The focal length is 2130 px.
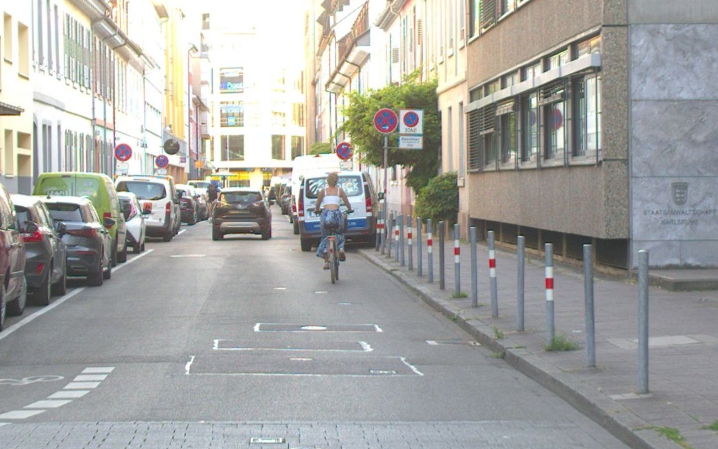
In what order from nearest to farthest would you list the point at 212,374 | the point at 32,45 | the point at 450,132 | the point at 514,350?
1. the point at 212,374
2. the point at 514,350
3. the point at 32,45
4. the point at 450,132

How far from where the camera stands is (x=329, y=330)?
2296 centimetres

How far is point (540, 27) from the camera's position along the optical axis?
40.7 m

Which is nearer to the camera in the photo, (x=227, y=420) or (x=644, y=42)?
(x=227, y=420)

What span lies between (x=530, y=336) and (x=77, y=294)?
1140 cm

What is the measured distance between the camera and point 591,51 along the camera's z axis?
34.1 metres

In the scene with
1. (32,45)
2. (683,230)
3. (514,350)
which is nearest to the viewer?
(514,350)

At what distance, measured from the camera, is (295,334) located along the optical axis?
2245 centimetres

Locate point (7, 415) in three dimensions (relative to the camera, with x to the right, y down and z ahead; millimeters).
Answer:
(-2411, 1303, 14583)

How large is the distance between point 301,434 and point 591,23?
69.8 feet

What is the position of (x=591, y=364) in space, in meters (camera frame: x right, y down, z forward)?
(1.90, 1.14, 17.48)

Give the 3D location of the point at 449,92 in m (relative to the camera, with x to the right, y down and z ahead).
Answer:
(2.57, -3.74, 60.90)

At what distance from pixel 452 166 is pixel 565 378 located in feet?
146

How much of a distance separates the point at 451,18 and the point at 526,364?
1782 inches

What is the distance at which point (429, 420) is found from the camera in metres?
14.4

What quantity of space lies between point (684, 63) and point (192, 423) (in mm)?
17882

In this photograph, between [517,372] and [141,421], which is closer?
[141,421]

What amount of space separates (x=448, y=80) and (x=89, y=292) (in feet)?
103

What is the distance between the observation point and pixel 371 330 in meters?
23.0

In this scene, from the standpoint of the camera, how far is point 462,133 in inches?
2315

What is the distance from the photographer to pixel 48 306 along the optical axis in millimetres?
27858

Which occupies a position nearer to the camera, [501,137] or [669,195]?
[669,195]

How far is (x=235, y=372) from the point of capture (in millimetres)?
17789
